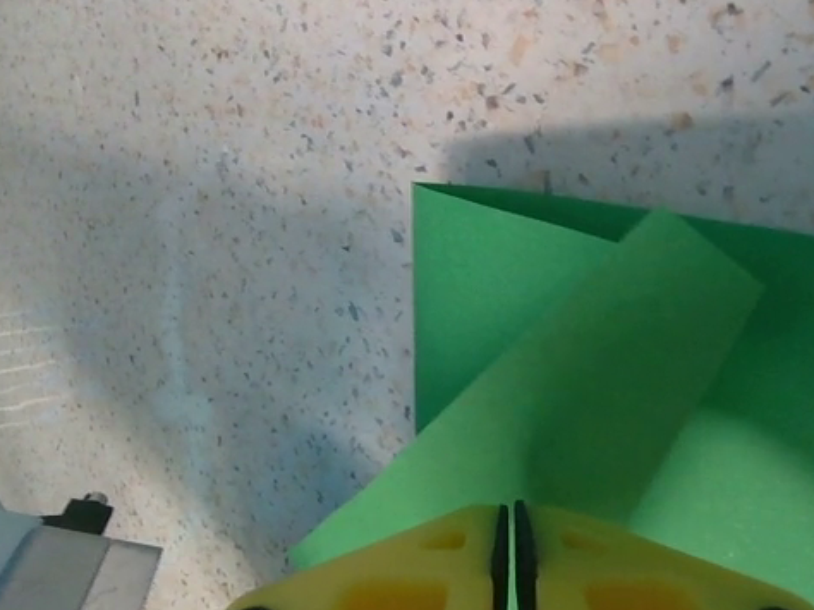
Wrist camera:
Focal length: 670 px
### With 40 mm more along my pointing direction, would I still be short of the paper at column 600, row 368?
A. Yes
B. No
B

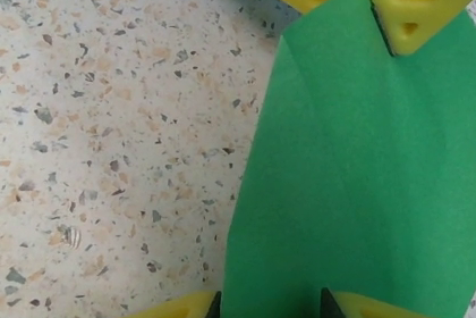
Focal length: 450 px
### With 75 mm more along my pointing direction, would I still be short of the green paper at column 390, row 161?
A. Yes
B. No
B

